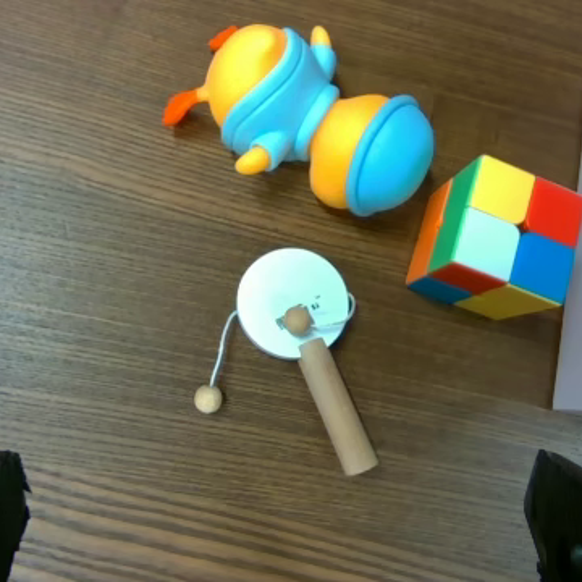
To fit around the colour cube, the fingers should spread 6.5 cm.
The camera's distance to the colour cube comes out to 20.8 cm.
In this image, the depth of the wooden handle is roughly 22.0 cm.
